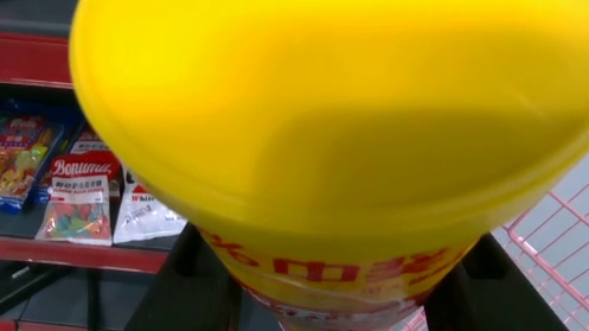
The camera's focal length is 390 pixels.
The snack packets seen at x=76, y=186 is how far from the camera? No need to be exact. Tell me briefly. I'd say 68 cm.
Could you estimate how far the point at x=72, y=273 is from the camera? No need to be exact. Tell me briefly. Somewhere near 103 cm.
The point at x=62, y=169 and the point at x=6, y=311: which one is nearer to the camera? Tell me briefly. That's the point at x=62, y=169.
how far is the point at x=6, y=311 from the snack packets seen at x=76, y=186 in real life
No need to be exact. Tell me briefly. About 56 cm apart.
